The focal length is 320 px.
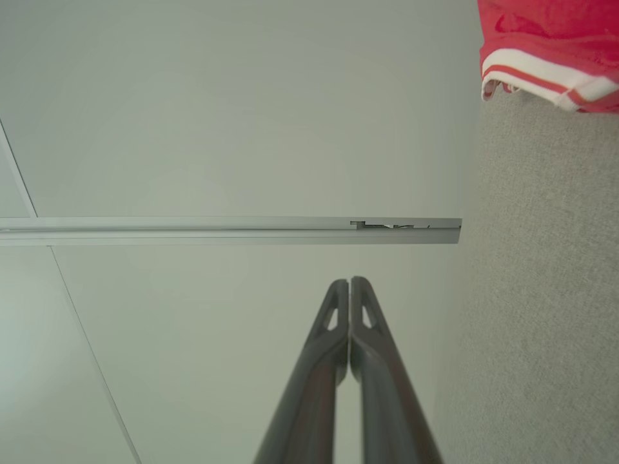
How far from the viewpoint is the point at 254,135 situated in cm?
70.1

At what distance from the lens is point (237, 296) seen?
2.712 ft

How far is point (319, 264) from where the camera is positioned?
782 millimetres

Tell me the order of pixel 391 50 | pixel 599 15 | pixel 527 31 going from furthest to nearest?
1. pixel 391 50
2. pixel 527 31
3. pixel 599 15

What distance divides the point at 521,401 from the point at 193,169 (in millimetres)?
723

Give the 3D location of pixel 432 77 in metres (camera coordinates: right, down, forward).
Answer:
(0.241, -0.303, 0.617)

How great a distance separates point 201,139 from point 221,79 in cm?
12.8

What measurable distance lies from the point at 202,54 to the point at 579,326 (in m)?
0.73

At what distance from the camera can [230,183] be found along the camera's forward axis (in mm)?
741

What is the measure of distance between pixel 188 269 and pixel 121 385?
0.47m

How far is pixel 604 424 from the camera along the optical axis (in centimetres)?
13.7

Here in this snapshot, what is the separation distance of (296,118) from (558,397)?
2.079ft

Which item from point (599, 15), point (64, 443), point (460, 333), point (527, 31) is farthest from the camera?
point (64, 443)

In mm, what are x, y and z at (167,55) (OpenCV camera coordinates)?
(-276, -345, 669)

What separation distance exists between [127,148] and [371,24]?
567 mm

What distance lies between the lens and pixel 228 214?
0.77 metres

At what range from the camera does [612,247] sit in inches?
5.62

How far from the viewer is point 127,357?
0.92 meters

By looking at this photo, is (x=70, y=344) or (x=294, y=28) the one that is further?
(x=70, y=344)

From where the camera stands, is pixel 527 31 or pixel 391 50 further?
pixel 391 50

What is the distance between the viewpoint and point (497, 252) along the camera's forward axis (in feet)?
0.88

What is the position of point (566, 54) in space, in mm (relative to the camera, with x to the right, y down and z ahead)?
(113, -79, 131)

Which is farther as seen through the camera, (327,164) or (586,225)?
(327,164)
